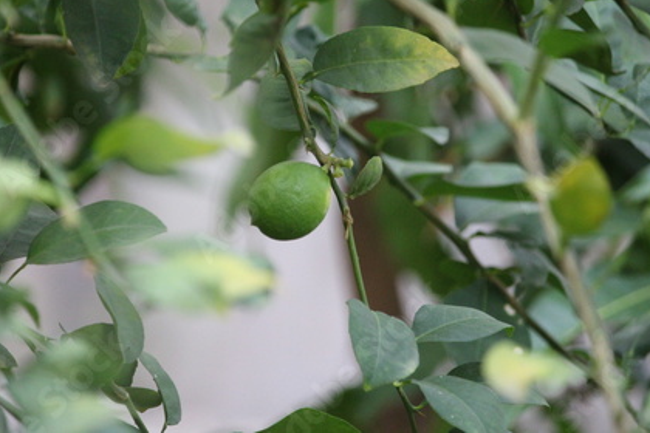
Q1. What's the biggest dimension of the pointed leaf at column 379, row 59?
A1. around 8 cm

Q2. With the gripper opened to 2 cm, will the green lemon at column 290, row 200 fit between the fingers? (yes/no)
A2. No

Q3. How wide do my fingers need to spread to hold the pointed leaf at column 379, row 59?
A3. Roughly 3 cm.

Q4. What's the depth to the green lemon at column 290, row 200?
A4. The green lemon at column 290, row 200 sits about 79 cm away.

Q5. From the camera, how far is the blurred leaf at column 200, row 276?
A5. The depth is 52 cm.

